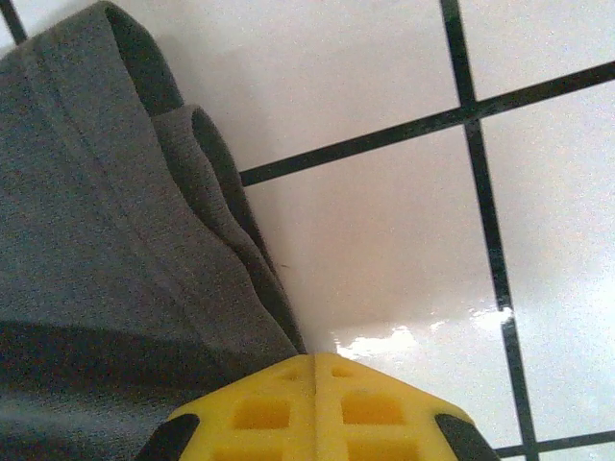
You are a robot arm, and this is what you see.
Question: From where this photo was taken, how far away is the surface at (258, 304)? Answer in a sentence.
Answer: I'd estimate 95 mm.

Question: How far is the surface at (42, 410) from me, looking through this camera? Answer in a sentence.
Answer: Its depth is about 113 mm.

Question: Estimate the camera's range to the surface at (499, 419). Tell me briefly.
Answer: Around 111 mm.

Question: how far away is the surface at (138, 116) from the camera in this shot
Tell me briefly.
Answer: Depth: 83 mm.

